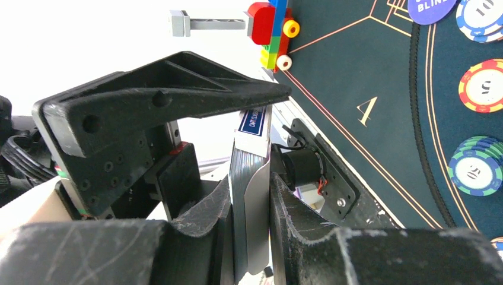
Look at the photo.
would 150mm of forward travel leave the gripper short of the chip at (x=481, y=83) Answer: No.
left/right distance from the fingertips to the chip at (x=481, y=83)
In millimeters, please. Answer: Right by 183mm.
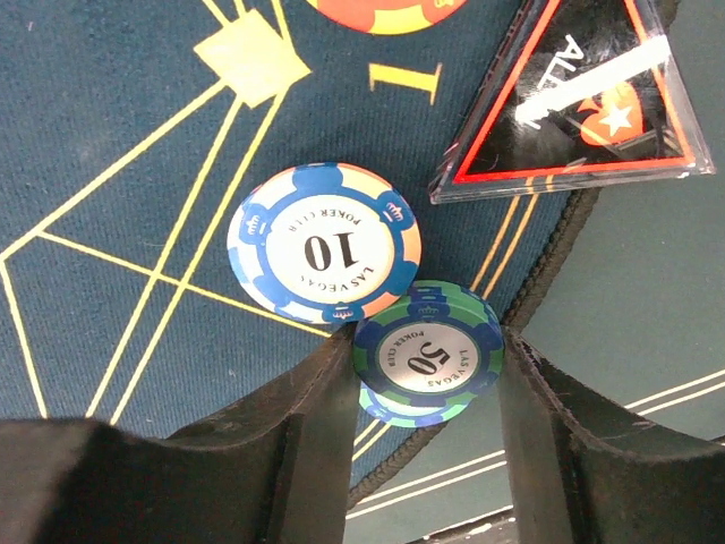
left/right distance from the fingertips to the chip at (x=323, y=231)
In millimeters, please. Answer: Left by 22mm.
